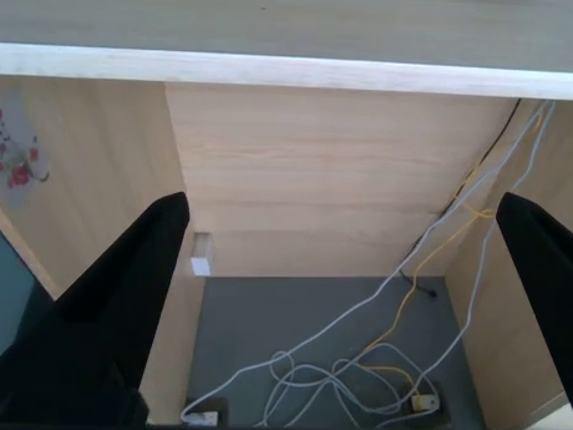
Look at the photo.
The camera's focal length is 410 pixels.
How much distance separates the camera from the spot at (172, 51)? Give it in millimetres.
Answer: Around 211 millimetres.
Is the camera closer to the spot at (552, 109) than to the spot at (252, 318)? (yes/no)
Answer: Yes
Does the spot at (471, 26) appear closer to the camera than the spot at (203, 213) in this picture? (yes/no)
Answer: Yes
